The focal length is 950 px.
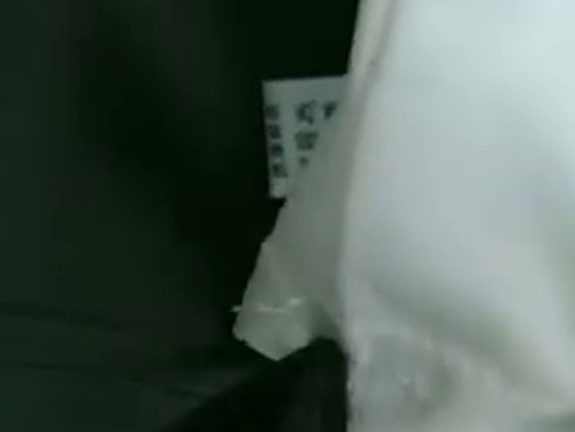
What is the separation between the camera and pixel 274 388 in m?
0.119

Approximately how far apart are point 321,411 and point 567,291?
1.44 inches

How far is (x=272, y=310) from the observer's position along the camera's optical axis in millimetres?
131

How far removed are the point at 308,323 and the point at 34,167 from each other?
1.60 inches

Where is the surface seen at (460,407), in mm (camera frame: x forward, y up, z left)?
(129, -26, -24)

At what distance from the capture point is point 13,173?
0.121 m

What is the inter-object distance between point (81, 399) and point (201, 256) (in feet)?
0.079

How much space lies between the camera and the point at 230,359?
132 mm

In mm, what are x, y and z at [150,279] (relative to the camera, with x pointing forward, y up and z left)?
(128, -8, 18)

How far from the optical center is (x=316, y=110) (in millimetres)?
125

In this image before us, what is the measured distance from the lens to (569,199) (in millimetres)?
122

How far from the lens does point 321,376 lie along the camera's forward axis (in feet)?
0.407

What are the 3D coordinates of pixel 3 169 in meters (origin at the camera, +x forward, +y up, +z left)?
(0.120, 0.006, 0.034)

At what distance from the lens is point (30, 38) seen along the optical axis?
0.118 metres

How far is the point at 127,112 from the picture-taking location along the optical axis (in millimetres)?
123
